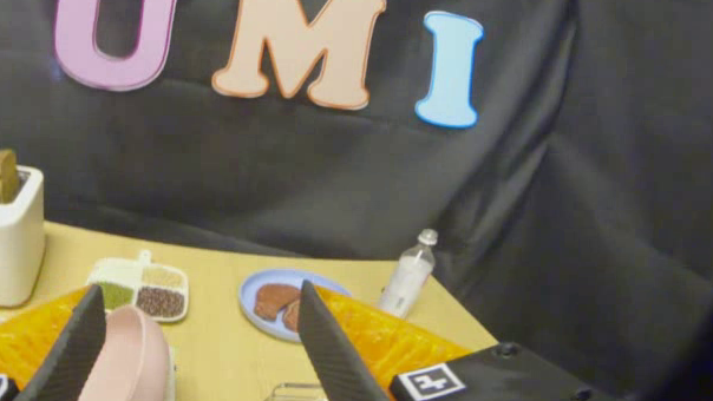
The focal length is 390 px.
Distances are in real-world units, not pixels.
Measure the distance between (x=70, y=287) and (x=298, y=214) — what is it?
1.762 feet

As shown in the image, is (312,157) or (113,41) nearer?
(113,41)

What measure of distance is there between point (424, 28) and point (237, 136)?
1.772 ft

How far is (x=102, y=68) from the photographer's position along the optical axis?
62.8 cm

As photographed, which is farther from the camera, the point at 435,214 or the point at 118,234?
the point at 435,214

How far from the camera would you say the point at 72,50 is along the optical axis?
1.917 ft

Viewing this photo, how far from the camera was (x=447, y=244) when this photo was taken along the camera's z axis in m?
1.066

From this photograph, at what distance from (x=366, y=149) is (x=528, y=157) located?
52.2cm

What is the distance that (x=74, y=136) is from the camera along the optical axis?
2.167 feet

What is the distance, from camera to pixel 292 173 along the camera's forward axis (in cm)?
86.3

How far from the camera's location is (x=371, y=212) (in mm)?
948

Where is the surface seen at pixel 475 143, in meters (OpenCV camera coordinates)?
(0.318, -0.151, 0.971)

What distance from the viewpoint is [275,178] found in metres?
0.855

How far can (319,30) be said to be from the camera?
2.514ft

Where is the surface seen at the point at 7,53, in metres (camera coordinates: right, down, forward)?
(-0.731, -0.355, 0.519)

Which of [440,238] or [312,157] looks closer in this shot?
[312,157]

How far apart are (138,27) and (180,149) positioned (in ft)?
1.052

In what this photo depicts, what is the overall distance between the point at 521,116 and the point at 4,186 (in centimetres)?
118.1

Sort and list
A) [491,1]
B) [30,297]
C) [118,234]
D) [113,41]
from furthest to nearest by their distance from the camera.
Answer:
1. [491,1]
2. [118,234]
3. [113,41]
4. [30,297]

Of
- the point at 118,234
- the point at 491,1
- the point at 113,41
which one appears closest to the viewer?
the point at 113,41

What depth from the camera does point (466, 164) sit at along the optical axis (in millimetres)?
972

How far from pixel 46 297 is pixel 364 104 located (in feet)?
2.519

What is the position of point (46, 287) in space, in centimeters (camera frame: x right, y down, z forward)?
(-44.8, 18.0, 44.1)
